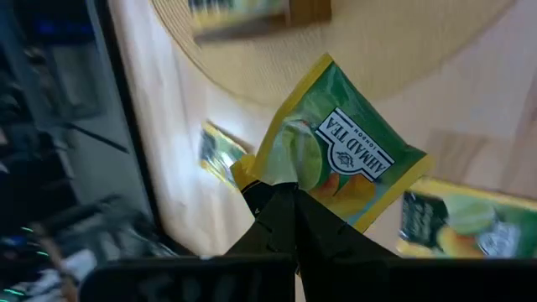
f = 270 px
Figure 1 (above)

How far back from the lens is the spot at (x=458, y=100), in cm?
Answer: ~16.2 cm
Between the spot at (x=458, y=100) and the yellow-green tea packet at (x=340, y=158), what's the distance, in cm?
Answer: ~11.1 cm
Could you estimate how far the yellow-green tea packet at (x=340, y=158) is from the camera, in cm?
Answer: ~10.3 cm
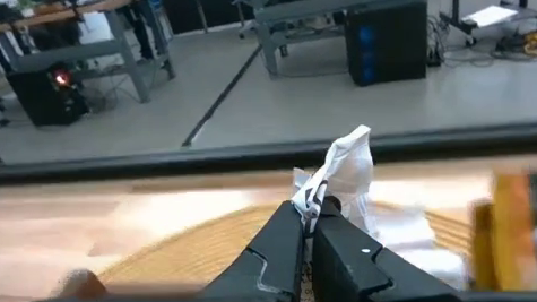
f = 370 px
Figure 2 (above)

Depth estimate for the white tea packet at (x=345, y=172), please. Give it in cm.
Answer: ~11.2 cm
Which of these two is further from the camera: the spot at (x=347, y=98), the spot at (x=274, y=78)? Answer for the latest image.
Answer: The spot at (x=274, y=78)
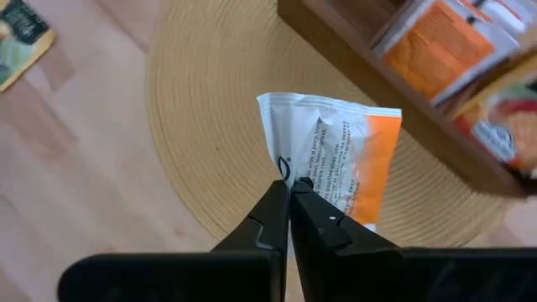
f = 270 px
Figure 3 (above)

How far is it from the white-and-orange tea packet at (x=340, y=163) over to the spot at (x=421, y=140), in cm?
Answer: ~17.7 cm
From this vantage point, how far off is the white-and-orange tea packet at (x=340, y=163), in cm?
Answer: ~10.9 cm
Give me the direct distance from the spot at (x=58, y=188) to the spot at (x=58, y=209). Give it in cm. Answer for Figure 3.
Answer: ~2.1 cm
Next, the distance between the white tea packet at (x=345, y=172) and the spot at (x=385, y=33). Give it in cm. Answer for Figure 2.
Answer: ~237.8 cm
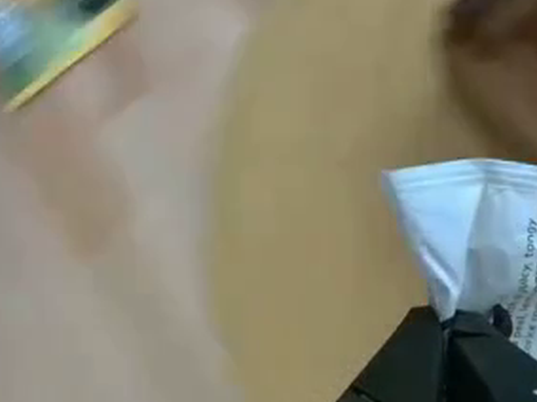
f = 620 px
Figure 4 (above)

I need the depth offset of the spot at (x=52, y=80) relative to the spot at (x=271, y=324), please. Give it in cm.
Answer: ~4.6 cm
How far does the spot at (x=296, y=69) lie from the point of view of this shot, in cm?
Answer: ~28.8 cm
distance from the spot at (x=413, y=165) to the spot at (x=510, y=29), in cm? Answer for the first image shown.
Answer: ~10.0 cm
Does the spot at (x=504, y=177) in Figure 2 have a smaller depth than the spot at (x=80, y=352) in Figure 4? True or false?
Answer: True
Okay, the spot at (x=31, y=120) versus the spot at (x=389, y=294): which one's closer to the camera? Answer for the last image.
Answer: The spot at (x=389, y=294)
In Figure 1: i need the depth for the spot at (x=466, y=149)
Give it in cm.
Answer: ~16.9 cm
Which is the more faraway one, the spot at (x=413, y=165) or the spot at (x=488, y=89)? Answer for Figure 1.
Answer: The spot at (x=488, y=89)
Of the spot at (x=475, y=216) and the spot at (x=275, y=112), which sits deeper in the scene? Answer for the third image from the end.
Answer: The spot at (x=275, y=112)
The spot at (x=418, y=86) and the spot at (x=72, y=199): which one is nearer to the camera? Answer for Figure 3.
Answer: The spot at (x=418, y=86)
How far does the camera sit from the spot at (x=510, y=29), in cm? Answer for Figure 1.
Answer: ~13.8 cm
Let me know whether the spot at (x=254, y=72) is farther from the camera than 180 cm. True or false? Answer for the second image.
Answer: True
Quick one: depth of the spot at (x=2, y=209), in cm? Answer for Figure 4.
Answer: ~32.7 cm
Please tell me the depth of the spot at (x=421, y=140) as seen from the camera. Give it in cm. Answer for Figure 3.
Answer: ~24.6 cm
